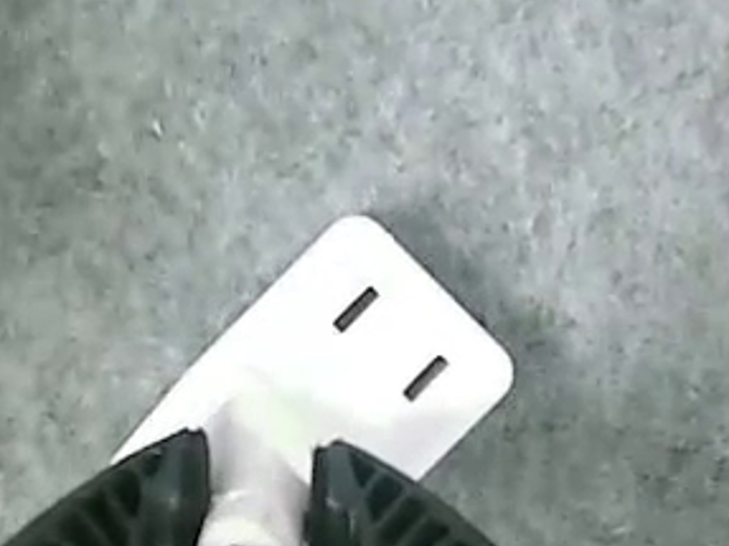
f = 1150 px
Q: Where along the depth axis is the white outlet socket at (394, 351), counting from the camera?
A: Maybe 0.146 m.
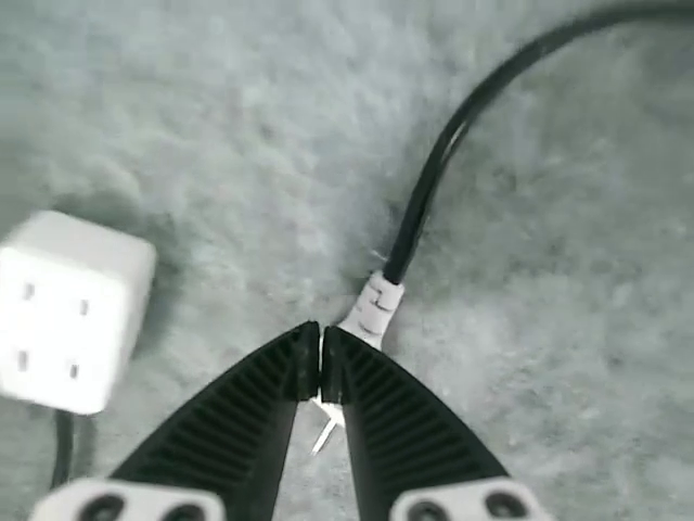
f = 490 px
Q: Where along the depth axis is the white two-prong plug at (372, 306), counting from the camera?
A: Maybe 0.135 m.
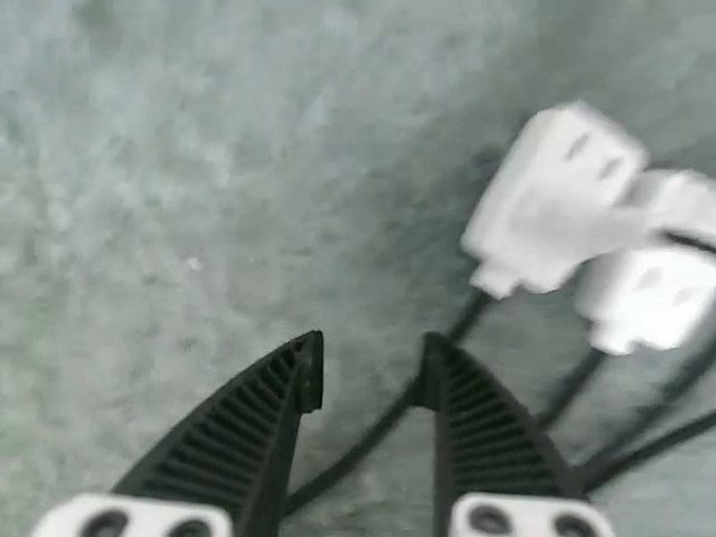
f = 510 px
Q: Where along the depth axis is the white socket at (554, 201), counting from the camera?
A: Maybe 0.145 m.
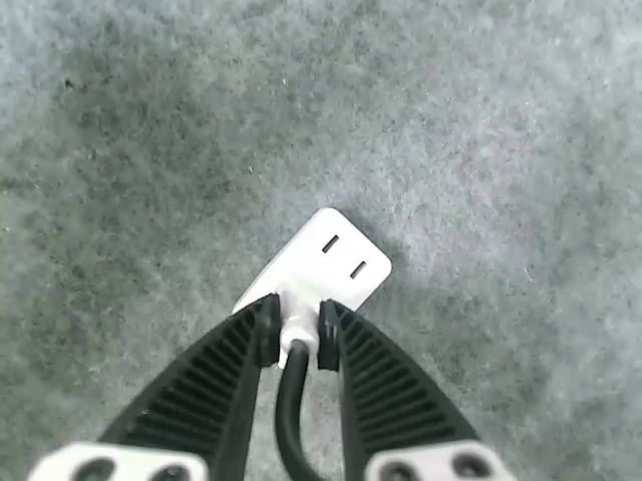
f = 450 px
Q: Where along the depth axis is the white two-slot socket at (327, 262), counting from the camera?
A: Maybe 0.151 m.
